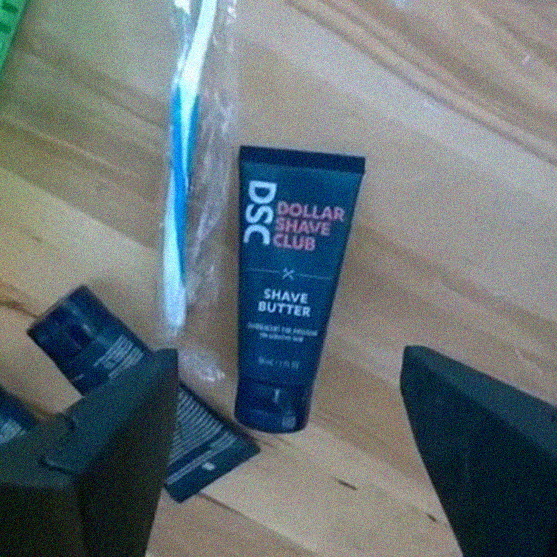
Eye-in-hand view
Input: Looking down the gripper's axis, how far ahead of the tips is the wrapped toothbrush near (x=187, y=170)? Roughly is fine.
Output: 4 in.
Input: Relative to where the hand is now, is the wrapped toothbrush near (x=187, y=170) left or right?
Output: Left.
